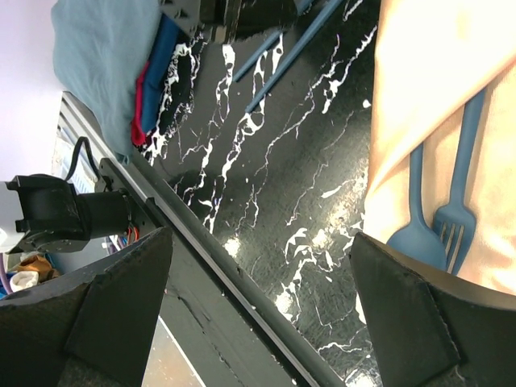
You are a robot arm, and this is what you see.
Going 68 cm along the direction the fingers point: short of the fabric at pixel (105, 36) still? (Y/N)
N

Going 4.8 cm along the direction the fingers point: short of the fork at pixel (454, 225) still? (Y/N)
N

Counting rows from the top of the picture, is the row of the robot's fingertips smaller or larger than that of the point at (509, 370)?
smaller

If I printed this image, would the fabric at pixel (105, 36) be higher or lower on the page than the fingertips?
higher

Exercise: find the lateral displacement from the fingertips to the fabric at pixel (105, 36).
left 7.3 in

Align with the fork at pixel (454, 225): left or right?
right

